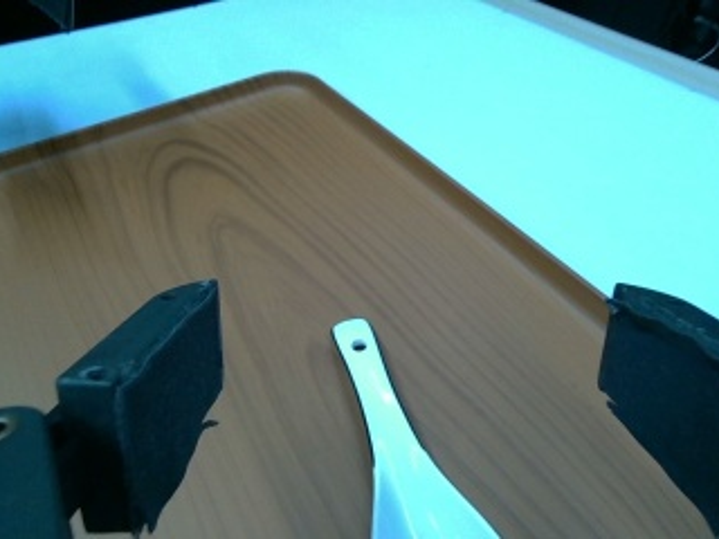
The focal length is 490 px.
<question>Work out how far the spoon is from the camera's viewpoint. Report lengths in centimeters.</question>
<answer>around 17.5 cm</answer>
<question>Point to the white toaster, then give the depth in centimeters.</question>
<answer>I can't spot any white toaster.</answer>
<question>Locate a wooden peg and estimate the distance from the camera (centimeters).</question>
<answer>There isn't a wooden peg in this view.</answer>
